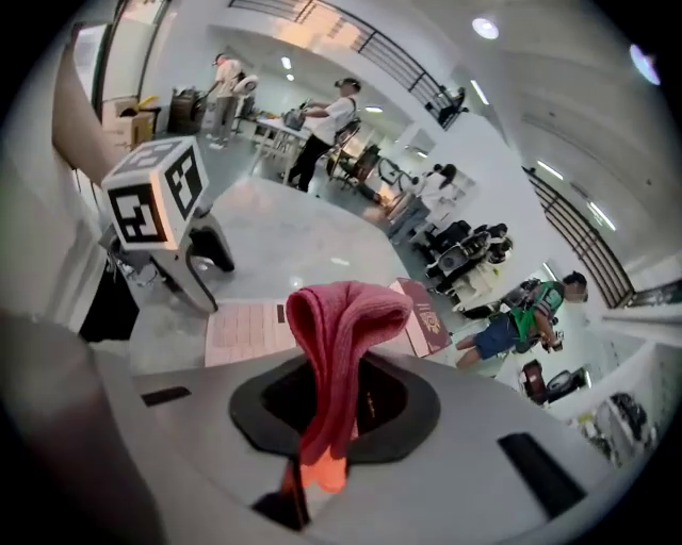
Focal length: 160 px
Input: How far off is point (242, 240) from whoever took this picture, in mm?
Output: 294 mm
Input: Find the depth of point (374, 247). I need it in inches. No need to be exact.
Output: 23 in
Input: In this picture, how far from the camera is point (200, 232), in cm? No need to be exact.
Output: 17 cm
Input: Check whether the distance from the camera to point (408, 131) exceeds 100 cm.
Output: Yep
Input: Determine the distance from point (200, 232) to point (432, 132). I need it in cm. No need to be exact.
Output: 509 cm
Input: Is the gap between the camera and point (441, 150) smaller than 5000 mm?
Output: Yep
